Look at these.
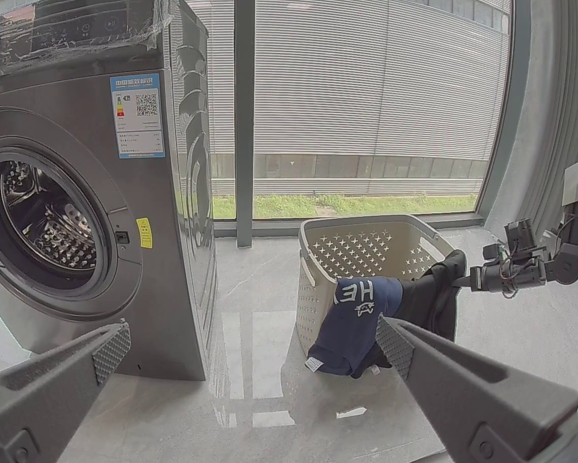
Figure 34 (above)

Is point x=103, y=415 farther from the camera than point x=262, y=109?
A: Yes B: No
B
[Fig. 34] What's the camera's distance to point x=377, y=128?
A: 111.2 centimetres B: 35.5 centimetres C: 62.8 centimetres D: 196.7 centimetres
A
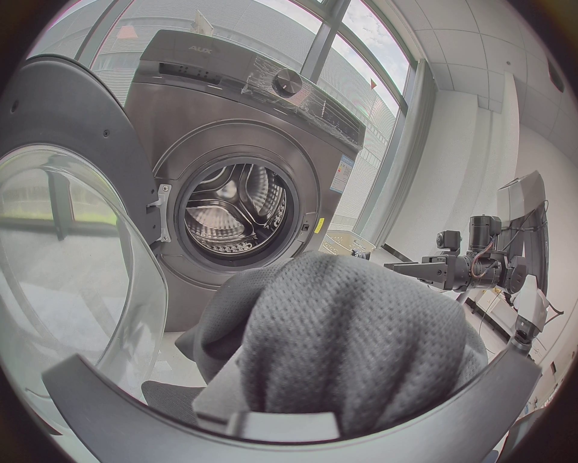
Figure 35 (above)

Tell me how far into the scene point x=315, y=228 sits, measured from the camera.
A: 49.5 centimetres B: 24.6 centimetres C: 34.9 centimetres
A
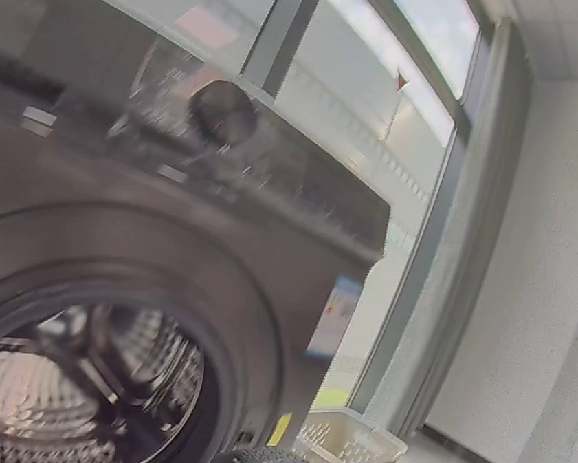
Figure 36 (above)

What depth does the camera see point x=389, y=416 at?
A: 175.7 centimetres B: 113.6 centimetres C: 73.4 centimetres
A
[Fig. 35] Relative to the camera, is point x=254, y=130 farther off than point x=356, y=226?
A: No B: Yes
A
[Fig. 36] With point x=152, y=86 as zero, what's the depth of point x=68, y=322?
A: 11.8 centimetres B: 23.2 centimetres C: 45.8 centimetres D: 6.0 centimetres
B
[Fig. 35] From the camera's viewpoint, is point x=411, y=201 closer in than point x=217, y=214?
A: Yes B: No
B
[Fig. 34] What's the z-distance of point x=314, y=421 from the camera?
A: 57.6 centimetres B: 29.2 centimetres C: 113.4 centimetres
A
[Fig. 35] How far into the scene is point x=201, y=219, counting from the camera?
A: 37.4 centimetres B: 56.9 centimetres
B
